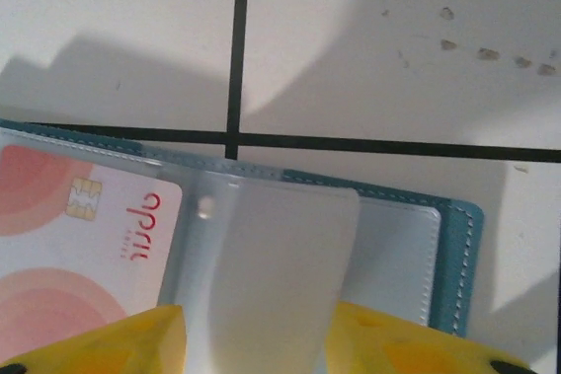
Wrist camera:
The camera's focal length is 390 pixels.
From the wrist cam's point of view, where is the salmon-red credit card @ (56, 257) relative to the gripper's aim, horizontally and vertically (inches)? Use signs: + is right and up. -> (-2.2, +0.1)
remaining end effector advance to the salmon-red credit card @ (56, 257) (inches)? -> 0.9
